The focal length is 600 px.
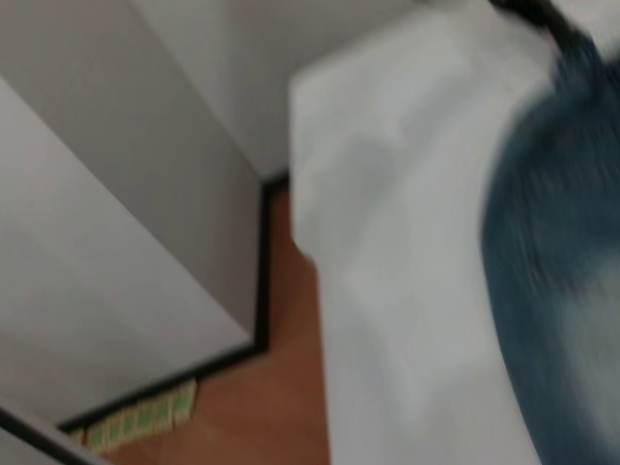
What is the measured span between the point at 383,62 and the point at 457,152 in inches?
11.30

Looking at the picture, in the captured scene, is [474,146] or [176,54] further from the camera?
[176,54]

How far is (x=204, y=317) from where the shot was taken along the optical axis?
4.742ft

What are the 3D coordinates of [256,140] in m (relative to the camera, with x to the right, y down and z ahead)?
(-0.163, -0.278, 1.812)

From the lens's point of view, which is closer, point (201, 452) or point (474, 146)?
point (474, 146)

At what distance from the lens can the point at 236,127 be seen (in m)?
1.78

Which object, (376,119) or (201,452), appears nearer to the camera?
(376,119)

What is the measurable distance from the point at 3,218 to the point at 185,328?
47.5 centimetres

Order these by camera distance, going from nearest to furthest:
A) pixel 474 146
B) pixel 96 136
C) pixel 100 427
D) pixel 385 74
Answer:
pixel 474 146
pixel 385 74
pixel 96 136
pixel 100 427

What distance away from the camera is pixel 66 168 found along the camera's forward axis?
116.3cm

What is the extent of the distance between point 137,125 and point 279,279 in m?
0.64

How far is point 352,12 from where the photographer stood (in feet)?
5.08

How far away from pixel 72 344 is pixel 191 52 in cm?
81.5

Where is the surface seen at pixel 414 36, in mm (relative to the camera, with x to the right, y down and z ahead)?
(144, -272, 831)

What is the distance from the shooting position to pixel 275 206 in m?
2.04

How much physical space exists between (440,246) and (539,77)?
0.760 ft

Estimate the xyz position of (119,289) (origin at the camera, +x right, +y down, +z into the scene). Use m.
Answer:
(-0.435, 0.131, 1.380)

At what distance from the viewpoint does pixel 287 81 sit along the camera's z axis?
1678mm

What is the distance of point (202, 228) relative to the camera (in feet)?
4.87

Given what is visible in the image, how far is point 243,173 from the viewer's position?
1829mm

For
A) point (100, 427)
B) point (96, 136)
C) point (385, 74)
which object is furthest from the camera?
point (100, 427)

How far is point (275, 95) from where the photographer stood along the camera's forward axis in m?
1.71

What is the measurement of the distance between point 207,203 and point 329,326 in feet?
3.64
